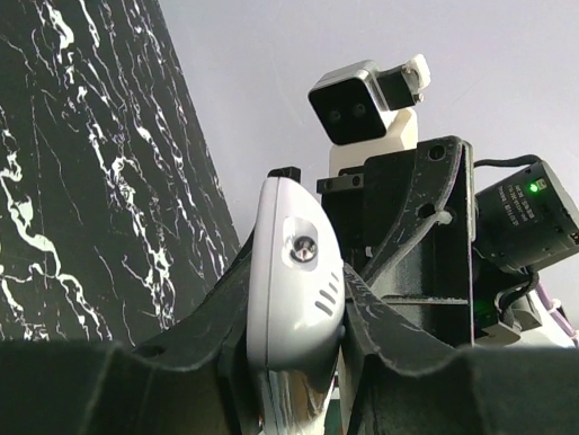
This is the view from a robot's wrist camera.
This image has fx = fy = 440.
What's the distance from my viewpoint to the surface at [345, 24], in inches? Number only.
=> 26.7
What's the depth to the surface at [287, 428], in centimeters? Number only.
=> 9.8
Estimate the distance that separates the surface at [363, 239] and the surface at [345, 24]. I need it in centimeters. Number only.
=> 54.0
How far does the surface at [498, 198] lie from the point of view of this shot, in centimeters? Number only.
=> 26.4
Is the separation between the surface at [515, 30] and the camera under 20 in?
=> no
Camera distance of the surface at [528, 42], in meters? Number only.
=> 0.643
